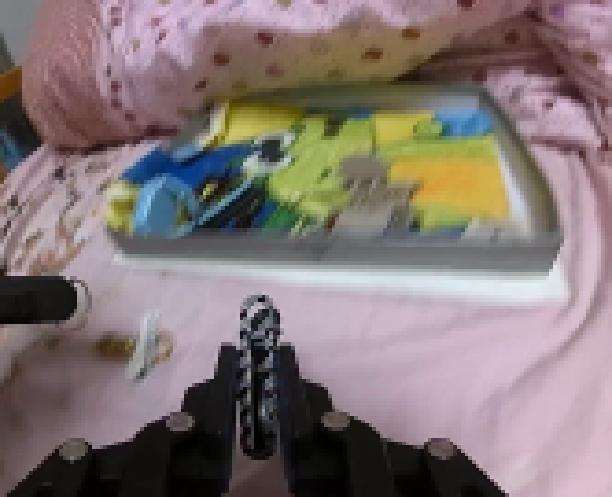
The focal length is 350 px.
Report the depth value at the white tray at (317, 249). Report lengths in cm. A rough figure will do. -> 22 centimetres
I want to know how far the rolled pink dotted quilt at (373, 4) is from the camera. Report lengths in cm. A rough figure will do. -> 25 centimetres
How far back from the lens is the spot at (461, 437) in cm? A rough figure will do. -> 14 centimetres
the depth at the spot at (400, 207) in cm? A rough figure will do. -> 20 centimetres
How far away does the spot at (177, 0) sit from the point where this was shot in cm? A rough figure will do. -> 33 centimetres
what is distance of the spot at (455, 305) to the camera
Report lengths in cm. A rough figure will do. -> 19 centimetres
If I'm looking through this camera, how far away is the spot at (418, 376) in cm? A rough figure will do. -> 17 centimetres
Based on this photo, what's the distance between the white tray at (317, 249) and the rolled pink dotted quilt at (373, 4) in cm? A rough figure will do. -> 23 centimetres
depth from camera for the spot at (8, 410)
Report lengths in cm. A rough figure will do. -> 16 centimetres
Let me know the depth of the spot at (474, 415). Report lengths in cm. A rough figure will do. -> 14 centimetres
